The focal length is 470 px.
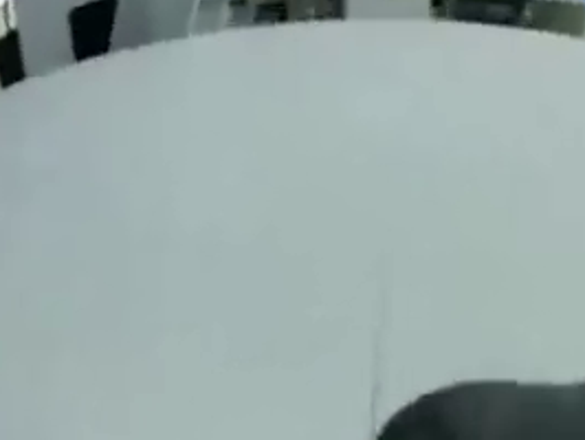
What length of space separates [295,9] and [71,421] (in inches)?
114.42

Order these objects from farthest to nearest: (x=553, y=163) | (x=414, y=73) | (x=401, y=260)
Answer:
(x=414, y=73) > (x=553, y=163) > (x=401, y=260)

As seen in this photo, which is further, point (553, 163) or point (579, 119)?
point (579, 119)

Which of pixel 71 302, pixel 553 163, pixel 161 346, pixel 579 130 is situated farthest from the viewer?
pixel 579 130

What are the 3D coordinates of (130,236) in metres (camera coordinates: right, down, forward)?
(-0.121, 0.007, 0.332)

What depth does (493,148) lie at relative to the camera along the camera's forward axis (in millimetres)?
372

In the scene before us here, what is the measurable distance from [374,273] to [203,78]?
51.8 cm

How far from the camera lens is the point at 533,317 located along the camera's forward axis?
0.208 metres

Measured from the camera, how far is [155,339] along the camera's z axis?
0.241 metres

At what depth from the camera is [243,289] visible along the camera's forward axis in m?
0.262

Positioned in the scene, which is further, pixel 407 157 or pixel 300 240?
pixel 407 157

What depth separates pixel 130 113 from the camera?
0.594 metres

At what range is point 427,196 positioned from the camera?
1.033 feet

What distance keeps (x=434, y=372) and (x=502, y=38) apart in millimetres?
771

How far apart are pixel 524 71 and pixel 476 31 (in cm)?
28.7

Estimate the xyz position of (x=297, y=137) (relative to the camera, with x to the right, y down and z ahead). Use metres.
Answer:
(0.002, -0.075, 0.429)

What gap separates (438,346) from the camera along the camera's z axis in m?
0.205

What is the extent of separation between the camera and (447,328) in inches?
8.38

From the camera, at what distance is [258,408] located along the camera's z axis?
0.194 meters

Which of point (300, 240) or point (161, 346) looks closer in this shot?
point (161, 346)

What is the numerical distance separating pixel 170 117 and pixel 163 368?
38.1cm

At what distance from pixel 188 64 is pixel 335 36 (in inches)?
10.33

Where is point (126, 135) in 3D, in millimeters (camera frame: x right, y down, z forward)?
(-201, -103, 521)
